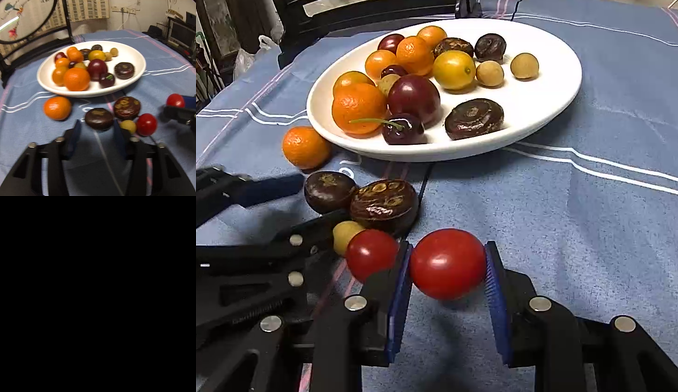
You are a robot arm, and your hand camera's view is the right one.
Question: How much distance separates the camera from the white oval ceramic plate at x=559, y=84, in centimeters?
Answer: The camera sees the white oval ceramic plate at x=559, y=84 at a depth of 21.2 centimeters.

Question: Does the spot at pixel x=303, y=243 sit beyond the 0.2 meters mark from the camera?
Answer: no

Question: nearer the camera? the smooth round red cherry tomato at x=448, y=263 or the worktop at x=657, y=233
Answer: Of the smooth round red cherry tomato at x=448, y=263 and the worktop at x=657, y=233, the shallower in depth is the smooth round red cherry tomato.

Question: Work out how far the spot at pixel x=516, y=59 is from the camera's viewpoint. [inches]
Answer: From the lens, the spot at pixel x=516, y=59 is about 9.3 inches away.

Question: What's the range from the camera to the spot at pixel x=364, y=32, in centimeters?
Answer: The spot at pixel x=364, y=32 lies at roughly 43.1 centimeters from the camera.

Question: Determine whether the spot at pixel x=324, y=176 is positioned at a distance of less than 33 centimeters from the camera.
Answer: yes

